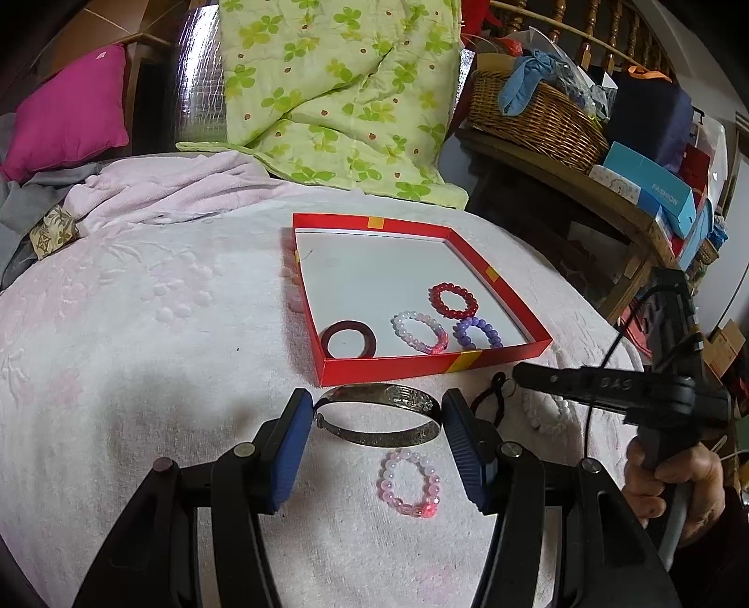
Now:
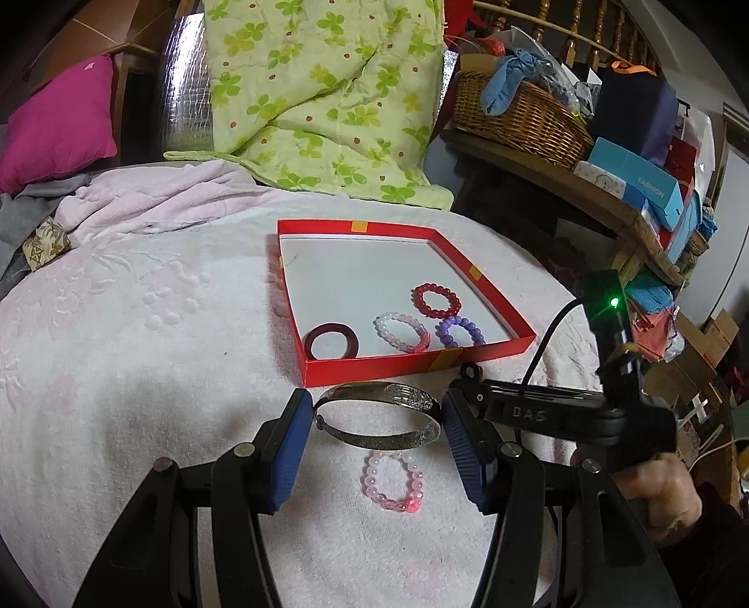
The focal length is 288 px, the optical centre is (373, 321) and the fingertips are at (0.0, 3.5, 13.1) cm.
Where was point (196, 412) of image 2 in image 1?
[206, 410]
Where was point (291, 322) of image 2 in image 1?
[308, 318]
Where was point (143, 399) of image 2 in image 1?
[151, 395]
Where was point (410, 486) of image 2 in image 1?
[426, 490]
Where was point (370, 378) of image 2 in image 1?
[387, 379]
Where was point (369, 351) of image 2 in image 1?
[386, 351]
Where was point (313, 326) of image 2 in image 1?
[330, 323]
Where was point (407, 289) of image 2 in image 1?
[424, 288]
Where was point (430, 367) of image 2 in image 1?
[449, 369]
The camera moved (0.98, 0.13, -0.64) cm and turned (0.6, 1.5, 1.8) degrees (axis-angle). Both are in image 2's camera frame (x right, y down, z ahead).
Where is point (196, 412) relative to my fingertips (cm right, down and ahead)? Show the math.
In image 1: (206, 410)
Lens distortion: too large to triangulate
Depth ≈ 17.3 cm
Right of the camera ≈ -12.9 cm
Down from the camera ≈ 6.7 cm
Offset = (right, down, depth) − fingertips = (-12.9, 6.7, 17.3) − (0.0, 3.5, 13.1) = (-12.9, 3.2, 4.2) cm
Is that point where the fingertips would close? no
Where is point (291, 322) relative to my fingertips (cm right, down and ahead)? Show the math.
In image 1: (308, 318)
Lens distortion: small
Corrected for the turn = (308, 318) rotated by (-0.6, -1.5, -1.8) degrees = (300, 323)
Parallax in x = 300 − 291 = 9 px, too small to triangulate
Depth ≈ 24.0 cm
Right of the camera ≈ -7.0 cm
Down from the camera ≈ 0.1 cm
Offset = (right, down, depth) − fingertips = (-7.0, 0.1, 24.0) − (0.0, 3.5, 13.1) = (-7.0, -3.4, 10.9) cm
Is that point where the fingertips would close? no
